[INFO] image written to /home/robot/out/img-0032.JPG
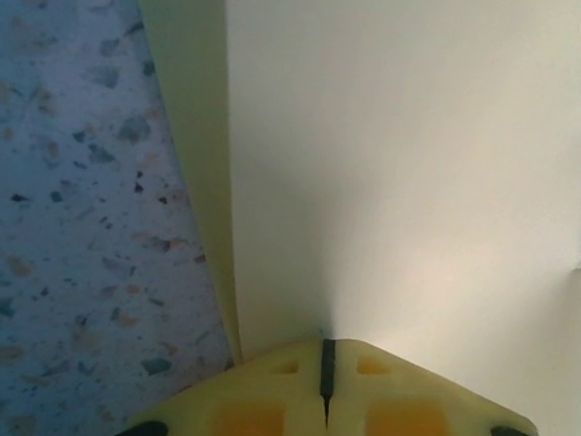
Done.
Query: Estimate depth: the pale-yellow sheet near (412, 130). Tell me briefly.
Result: The pale-yellow sheet near (412, 130) sits 8.6 cm from the camera.
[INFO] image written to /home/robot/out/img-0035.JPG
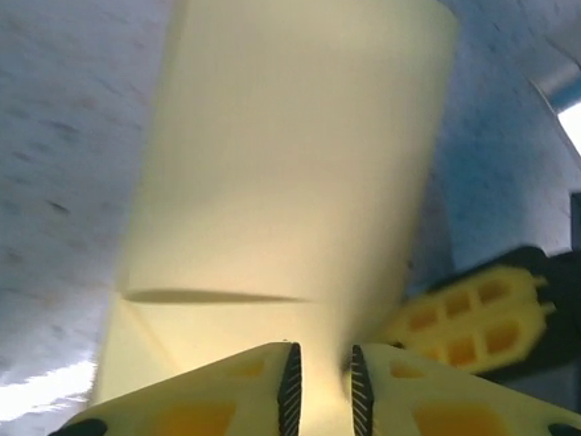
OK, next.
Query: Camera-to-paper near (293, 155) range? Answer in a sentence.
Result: In this image, the depth of the paper near (293, 155) is roughly 13.7 cm.
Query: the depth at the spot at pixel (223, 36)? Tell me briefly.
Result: The depth of the spot at pixel (223, 36) is 11.9 cm.
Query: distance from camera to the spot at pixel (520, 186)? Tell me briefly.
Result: The spot at pixel (520, 186) sits 20.5 cm from the camera.
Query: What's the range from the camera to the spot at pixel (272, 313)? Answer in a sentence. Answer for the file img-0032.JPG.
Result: Relative to the camera, the spot at pixel (272, 313) sits at a depth of 8.5 cm.
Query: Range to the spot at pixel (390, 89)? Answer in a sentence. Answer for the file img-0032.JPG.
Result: From the lens, the spot at pixel (390, 89) is about 8.0 cm away.
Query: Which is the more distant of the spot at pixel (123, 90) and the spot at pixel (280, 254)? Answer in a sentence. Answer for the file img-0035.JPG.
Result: Of the spot at pixel (123, 90) and the spot at pixel (280, 254), the more distant from the viewpoint is the spot at pixel (280, 254).
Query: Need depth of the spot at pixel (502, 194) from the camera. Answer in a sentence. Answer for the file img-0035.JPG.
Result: The camera is separated from the spot at pixel (502, 194) by 19.8 cm.
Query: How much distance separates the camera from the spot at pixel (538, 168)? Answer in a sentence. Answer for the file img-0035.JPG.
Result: The range from the camera to the spot at pixel (538, 168) is 21.0 cm.
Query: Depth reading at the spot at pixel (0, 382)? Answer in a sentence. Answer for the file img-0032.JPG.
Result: The distance from the camera to the spot at pixel (0, 382) is 6.6 cm.
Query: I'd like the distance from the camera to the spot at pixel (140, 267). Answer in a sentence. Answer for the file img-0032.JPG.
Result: The picture puts the spot at pixel (140, 267) at a depth of 7.0 cm.
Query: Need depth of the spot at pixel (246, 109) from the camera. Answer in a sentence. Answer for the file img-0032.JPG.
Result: The camera is separated from the spot at pixel (246, 109) by 6.9 cm.
